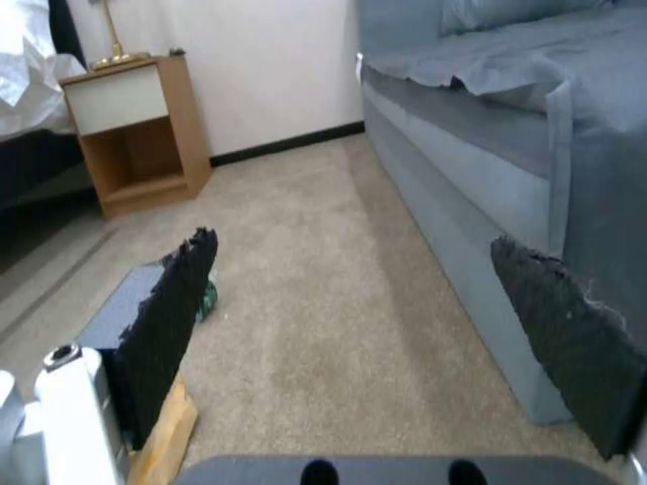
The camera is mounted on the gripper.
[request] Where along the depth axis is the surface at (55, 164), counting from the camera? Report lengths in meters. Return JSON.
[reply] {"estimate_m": 1.301}
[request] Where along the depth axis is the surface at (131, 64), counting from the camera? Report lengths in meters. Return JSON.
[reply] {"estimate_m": 1.239}
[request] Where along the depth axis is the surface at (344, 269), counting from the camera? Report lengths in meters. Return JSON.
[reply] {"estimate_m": 0.784}
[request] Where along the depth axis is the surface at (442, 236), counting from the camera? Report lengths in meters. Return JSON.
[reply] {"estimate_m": 0.669}
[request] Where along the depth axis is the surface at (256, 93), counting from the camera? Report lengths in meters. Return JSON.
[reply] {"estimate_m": 1.674}
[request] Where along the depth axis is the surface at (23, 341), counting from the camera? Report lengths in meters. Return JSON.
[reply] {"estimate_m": 0.787}
